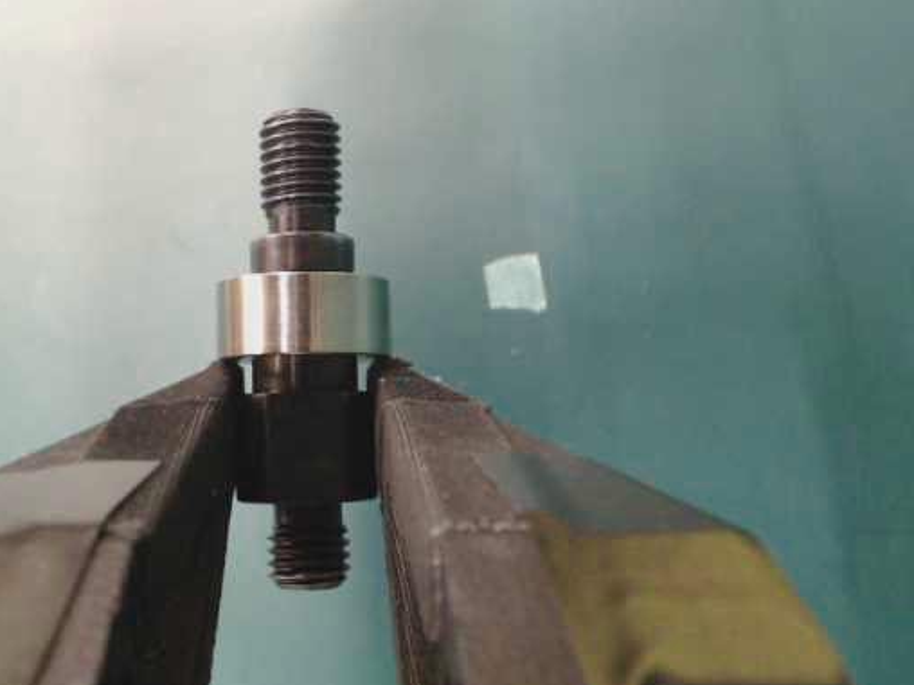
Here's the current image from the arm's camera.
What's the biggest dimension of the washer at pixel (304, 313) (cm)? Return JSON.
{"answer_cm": 2.3}
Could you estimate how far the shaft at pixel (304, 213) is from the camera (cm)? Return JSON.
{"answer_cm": 16.2}
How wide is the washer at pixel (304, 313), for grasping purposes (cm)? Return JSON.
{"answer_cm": 1.1}
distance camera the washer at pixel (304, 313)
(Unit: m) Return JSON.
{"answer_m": 0.157}
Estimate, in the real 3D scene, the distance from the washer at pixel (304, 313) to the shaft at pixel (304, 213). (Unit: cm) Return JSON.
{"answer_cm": 1.5}
